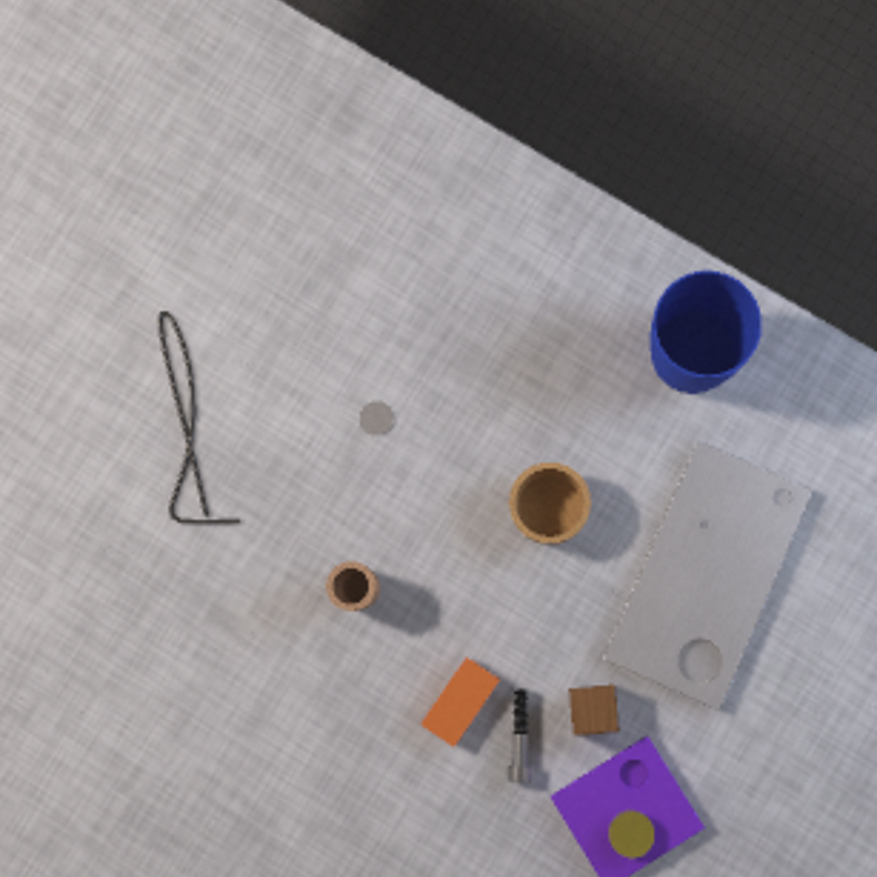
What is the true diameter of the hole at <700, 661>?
Approximately 32 mm

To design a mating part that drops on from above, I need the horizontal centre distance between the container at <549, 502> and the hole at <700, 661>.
Approximately 157 mm

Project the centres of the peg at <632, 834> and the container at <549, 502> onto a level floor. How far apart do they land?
Approximately 242 mm

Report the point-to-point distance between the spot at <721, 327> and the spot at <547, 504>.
Approximately 184 mm

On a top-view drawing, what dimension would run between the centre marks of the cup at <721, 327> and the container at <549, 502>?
Approximately 157 mm

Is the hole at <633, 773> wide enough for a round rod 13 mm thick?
Yes

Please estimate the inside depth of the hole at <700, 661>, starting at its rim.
Approximately 6 mm

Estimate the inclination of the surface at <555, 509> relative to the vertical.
Approximately 90°

